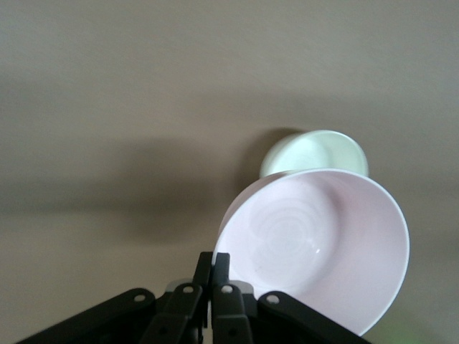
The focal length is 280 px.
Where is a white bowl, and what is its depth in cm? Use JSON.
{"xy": [313, 150], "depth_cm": 31.0}
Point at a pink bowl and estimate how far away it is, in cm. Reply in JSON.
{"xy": [315, 247], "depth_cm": 19.7}
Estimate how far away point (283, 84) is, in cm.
29.6
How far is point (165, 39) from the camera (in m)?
0.26
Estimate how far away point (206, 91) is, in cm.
27.9
